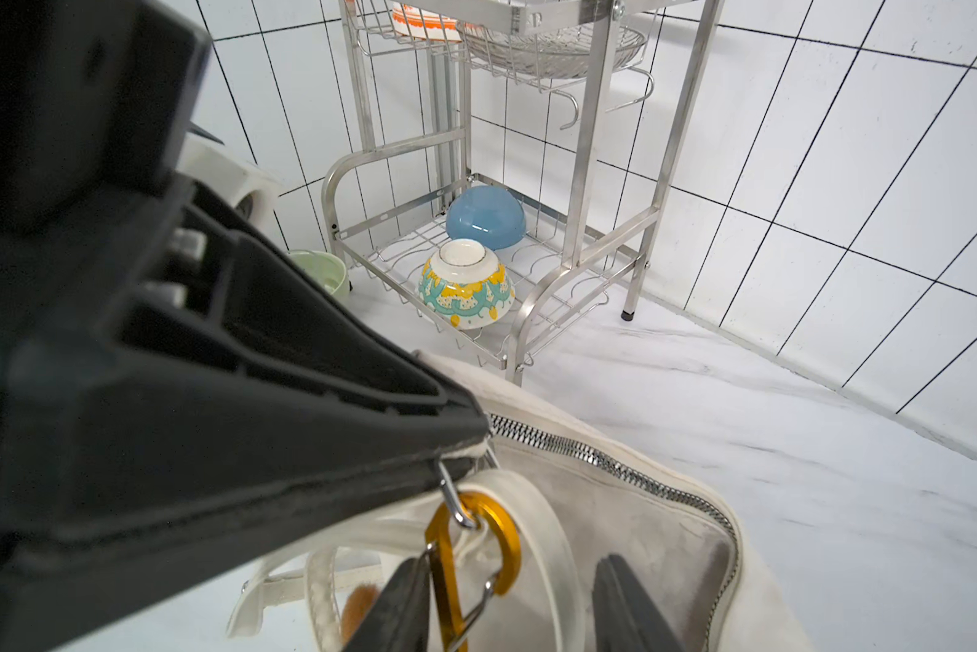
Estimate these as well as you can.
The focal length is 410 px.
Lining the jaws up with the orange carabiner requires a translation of 0.6 inches left and 0.2 inches down.
